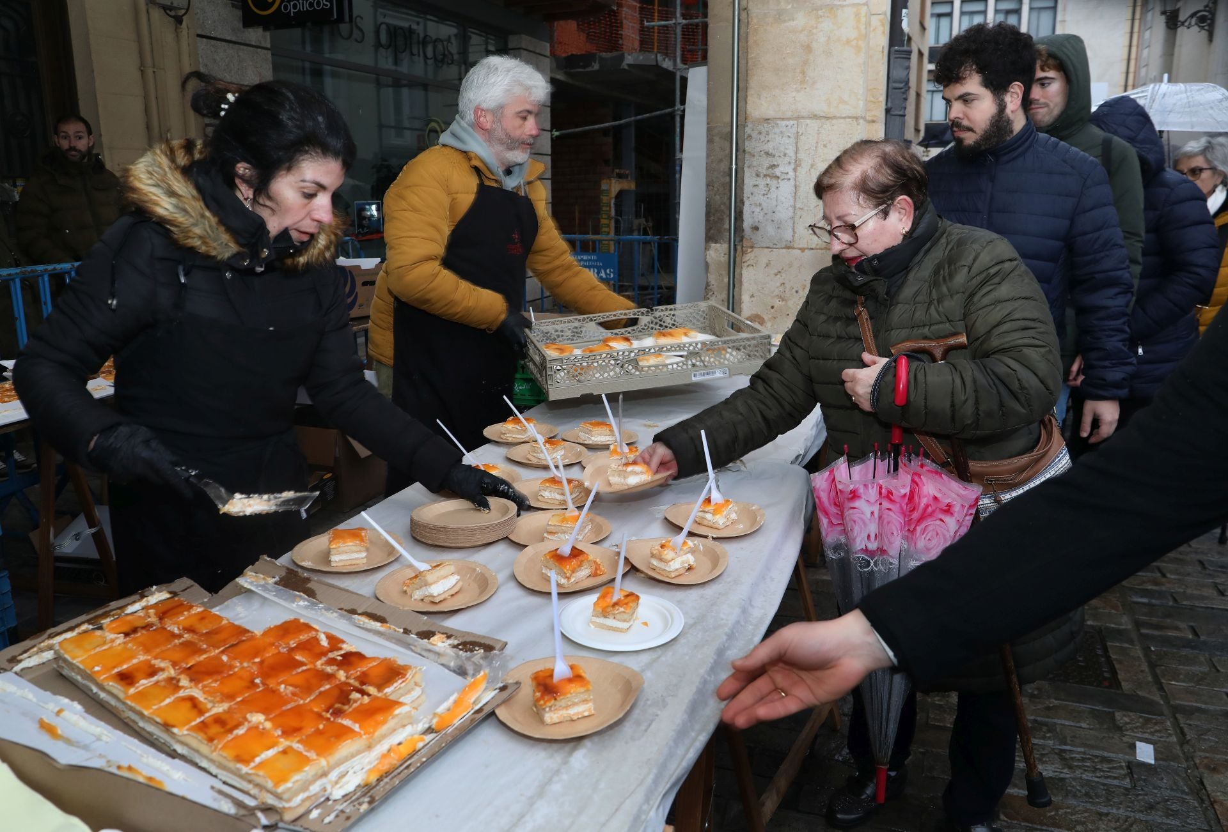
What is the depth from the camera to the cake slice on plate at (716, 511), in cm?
243.0
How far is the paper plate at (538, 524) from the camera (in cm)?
237.9
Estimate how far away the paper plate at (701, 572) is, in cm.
218.6
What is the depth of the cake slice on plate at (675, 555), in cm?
212.5
